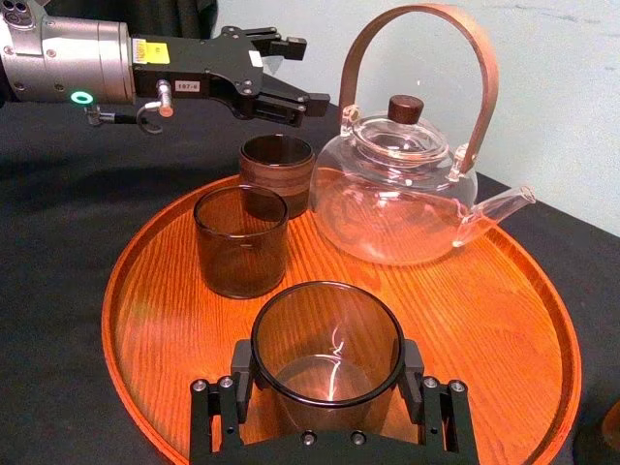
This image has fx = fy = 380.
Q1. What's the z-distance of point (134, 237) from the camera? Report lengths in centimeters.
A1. Approximately 30.8 centimetres.

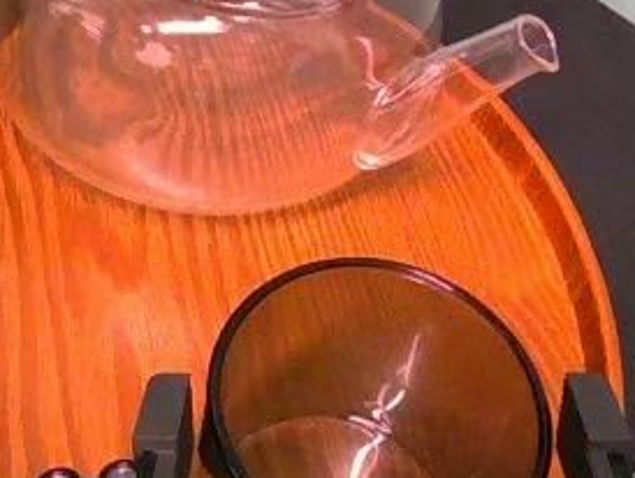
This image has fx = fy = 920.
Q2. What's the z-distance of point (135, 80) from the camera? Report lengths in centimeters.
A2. Approximately 24.3 centimetres.

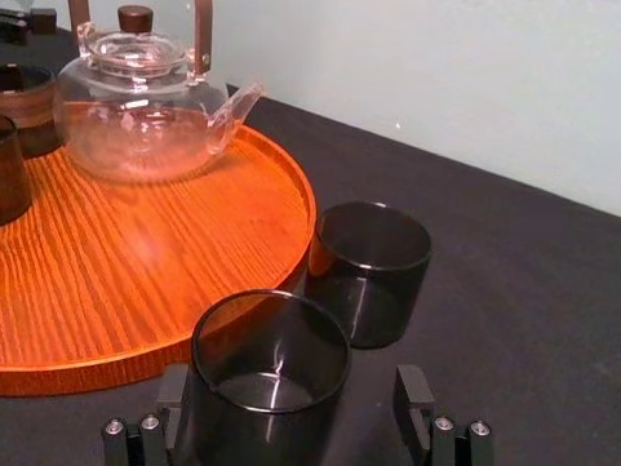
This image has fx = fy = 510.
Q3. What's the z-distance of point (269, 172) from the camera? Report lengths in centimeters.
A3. Approximately 43.6 centimetres.

